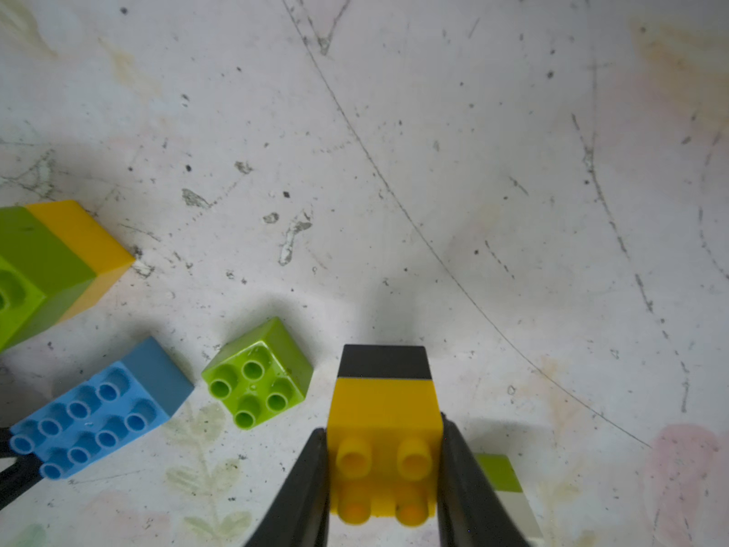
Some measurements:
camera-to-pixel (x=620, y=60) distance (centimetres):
10.8
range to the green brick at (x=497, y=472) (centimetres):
15.1
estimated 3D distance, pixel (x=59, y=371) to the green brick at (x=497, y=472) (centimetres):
21.8
